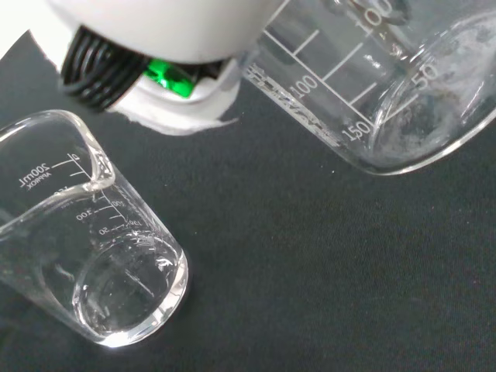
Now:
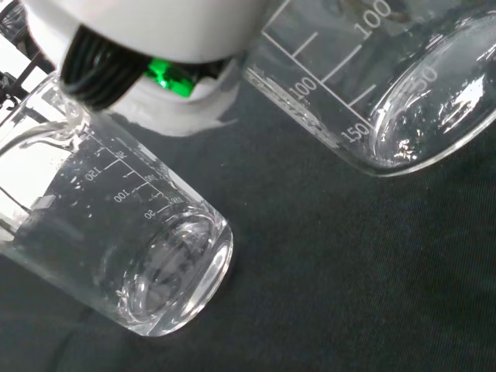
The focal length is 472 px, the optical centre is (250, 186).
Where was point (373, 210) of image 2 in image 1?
[313, 263]
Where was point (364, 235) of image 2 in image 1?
[306, 283]
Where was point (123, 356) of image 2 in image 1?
[77, 361]
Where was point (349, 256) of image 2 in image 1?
[294, 299]
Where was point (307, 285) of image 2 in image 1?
[260, 318]
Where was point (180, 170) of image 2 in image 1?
hidden
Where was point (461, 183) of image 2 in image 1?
[379, 256]
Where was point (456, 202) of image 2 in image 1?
[375, 271]
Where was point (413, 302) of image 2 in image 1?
[345, 344]
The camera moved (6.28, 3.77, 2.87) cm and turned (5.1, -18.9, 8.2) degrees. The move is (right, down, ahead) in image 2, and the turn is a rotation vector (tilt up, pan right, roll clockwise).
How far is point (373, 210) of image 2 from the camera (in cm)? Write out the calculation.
Same point in image 1: (313, 263)
Lens distortion: small
Corrected for the turn = (313, 263) rotated by (-5.1, 18.9, -8.2) degrees = (504, 295)
Shift in x = 504 - 373 = 131 px
Pixels from centre = 504 - 250 = 254 px
Depth = (focal length × move right - pixels from centre × move ahead) / shift = (472 × 6.28 - 254 × 2.87) / 131 = (2964.16 - 728.98) / 131 = 2235.18 / 131 = 17.1 cm
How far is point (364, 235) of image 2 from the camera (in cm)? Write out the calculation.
Same point in image 1: (306, 283)
Lens distortion: small
Corrected for the turn = (306, 283) rotated by (-5.1, 18.9, -8.2) degrees = (499, 319)
Shift in x = 499 - 364 = 135 px
Pixels from centre = 499 - 250 = 249 px
Depth = (focal length × move right - pixels from centre × move ahead) / shift = (472 × 6.28 - 249 × 2.87) / 135 = (2964.16 - 714.63) / 135 = 2249.53 / 135 = 16.7 cm
